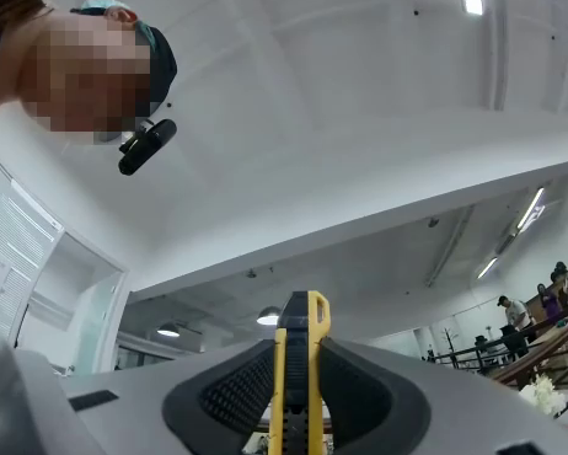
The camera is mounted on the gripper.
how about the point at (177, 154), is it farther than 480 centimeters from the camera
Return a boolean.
false
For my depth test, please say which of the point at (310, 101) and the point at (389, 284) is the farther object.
Comparing the point at (310, 101) with the point at (389, 284), the object at greater depth is the point at (389, 284).
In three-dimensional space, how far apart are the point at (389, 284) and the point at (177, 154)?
The 3D distance between the point at (389, 284) and the point at (177, 154) comes to 586 centimeters.
